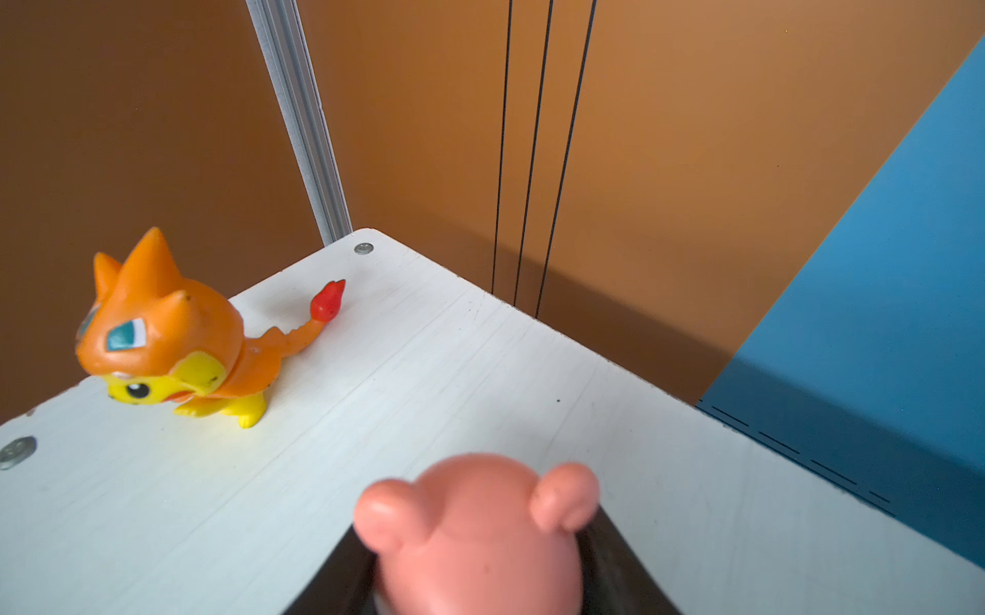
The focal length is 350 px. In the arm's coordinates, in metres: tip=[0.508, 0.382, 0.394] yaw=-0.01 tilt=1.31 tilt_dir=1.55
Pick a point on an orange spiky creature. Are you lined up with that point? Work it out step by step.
Orange spiky creature: at (165, 342)
Spot straight below the gripper: (475, 532)
Gap right in the image ≈ -0.090 m
Gap up in the image ≈ 0.031 m
Image right, in the arm's axes = (cos(yaw), sin(yaw)) = (cos(-0.01), sin(-0.01)) = (1.000, -0.010)
Image up, in the arm's axes = (-sin(yaw), cos(yaw)) = (0.010, 1.000)
Move = gap right · image right + gap up · image up = -0.090 · (1.000, -0.010) + 0.031 · (0.010, 1.000) = (-0.090, 0.032) m
Goal = tip + move = (0.508, 0.382) + (-0.090, 0.032) = (0.418, 0.414) m
Distance to move = √((-0.090)² + 0.032²) = 0.096 m
Lined up (within 0.02 m)? 0.096 ≥ 0.02, so no
